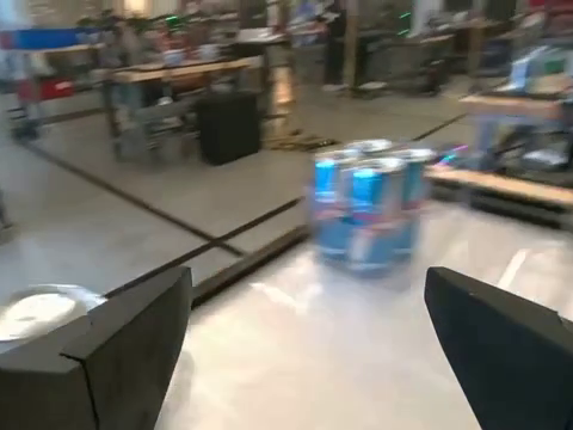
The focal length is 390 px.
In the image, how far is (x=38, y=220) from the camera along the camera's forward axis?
9.053 ft

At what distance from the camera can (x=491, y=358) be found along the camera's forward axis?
0.080 meters

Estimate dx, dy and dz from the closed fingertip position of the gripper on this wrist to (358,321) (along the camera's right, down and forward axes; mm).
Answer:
(68, 93, 301)

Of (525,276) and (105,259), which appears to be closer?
(525,276)

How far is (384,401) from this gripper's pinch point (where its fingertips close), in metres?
0.264

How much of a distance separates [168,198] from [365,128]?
6.843 ft

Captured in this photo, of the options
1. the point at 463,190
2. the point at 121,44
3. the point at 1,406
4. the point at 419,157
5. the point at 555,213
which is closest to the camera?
the point at 1,406

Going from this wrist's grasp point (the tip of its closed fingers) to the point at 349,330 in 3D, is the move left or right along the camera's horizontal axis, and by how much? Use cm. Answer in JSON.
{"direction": "right", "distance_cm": 5.7}

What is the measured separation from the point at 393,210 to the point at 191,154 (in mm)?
3654

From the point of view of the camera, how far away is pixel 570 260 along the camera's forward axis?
498 millimetres

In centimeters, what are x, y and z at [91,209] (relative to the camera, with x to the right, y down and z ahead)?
(-148.2, -4.1, 289.9)

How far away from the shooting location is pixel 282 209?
2.746m

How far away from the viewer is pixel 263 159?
3757mm

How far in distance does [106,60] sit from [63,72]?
119.2cm

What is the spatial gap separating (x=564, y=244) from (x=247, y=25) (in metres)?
4.263

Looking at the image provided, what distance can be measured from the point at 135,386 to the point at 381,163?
404mm

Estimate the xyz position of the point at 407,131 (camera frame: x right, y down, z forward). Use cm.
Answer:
(117.5, -80.4, 377.3)

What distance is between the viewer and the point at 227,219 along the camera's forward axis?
2637 millimetres

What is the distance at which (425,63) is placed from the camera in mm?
4902

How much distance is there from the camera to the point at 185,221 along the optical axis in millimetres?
2627

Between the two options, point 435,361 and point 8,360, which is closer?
point 8,360

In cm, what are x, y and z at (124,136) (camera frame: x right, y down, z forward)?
(-153.1, -74.0, 363.0)

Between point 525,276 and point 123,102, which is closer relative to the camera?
point 525,276

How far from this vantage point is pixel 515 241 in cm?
54.5

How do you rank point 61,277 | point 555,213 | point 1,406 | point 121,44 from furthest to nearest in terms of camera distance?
point 121,44, point 61,277, point 555,213, point 1,406

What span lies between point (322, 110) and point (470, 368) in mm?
4779

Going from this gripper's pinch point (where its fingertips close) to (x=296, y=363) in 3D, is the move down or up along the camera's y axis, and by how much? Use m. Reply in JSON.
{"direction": "down", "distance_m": 0.120}
